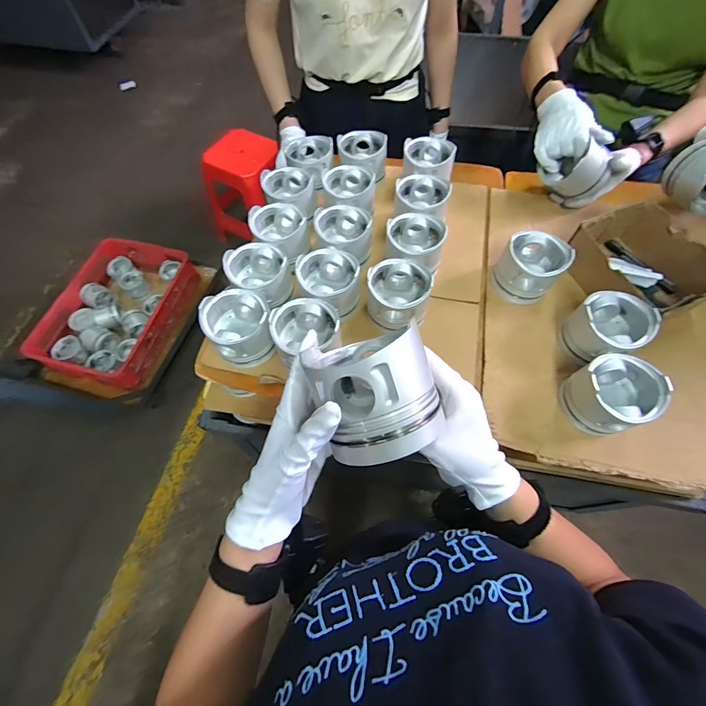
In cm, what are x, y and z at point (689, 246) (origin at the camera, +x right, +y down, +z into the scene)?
(56.8, -18.0, 61.1)

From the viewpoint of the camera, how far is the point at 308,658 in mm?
227

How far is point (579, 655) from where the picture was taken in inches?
8.05

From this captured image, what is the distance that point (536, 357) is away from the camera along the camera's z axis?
60.6 centimetres

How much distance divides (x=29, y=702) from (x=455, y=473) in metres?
1.788

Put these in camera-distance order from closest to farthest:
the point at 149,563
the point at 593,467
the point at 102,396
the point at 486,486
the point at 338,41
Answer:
the point at 486,486, the point at 593,467, the point at 338,41, the point at 149,563, the point at 102,396

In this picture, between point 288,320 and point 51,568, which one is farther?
point 51,568

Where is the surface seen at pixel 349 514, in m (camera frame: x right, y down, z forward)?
(-0.015, 0.675, 1.516)

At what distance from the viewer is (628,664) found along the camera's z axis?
19.9 centimetres

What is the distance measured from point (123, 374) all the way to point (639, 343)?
4.905ft

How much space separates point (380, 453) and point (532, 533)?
168 millimetres

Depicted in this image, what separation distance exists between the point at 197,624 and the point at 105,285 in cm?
168.1

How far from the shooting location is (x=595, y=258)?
61.5cm

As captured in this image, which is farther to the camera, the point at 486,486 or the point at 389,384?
the point at 486,486

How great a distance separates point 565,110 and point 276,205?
56.1 cm

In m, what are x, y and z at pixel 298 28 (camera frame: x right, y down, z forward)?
(-0.123, -0.731, 0.815)

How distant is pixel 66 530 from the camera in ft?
4.745

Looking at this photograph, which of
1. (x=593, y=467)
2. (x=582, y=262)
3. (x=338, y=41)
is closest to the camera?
(x=593, y=467)

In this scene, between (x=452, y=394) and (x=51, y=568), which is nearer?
(x=452, y=394)

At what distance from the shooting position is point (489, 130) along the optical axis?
48.67 inches

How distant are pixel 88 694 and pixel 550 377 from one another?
5.319 feet

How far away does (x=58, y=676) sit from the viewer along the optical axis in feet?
4.173

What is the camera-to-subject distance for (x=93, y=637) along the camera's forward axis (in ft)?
3.845
